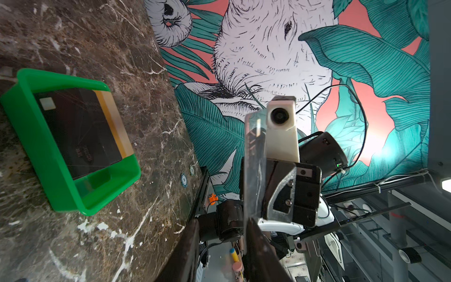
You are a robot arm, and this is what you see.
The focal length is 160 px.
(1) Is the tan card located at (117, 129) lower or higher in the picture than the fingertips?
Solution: Higher.
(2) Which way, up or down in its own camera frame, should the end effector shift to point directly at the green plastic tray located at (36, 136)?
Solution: Up.
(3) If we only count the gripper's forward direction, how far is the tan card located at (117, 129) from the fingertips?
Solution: 13.1 centimetres.
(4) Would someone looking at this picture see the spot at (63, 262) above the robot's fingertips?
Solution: No.
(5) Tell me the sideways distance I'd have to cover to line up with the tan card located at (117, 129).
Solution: Left 13.4 centimetres.
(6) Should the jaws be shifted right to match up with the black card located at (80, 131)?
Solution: No.
